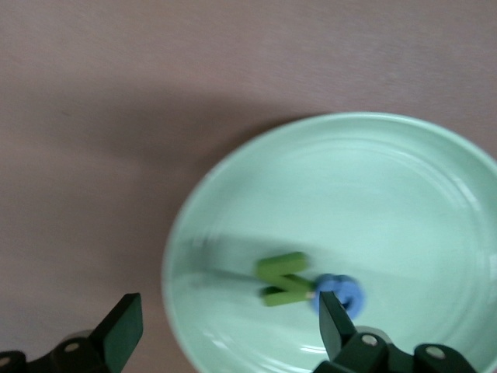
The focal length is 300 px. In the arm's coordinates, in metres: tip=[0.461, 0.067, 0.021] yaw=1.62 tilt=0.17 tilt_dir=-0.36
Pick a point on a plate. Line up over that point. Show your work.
Plate: pixel (385, 200)
Going straight down, the gripper lands at: (235, 272)
Offset right in the image ≈ 0.087 m
Offset up in the image ≈ 0.048 m
Image right, in the arm's axes = (cos(yaw), sin(yaw)) = (cos(1.62), sin(1.62)) = (-0.049, 0.999)
Image up, in the arm's axes = (-sin(yaw), cos(yaw)) = (-0.999, -0.049)
Move = offset right × image right + offset up × image up = 0.087 × (-0.049, 0.999) + 0.048 × (-0.999, -0.049) = (-0.052, 0.085) m
Goal = tip + move = (0.461, 0.067) + (-0.052, 0.085) = (0.409, 0.152) m
Distance to move = √((-0.052)² + 0.085²) = 0.100 m
Lined up already (within 0.02 m)? 0.100 ≥ 0.02, so no
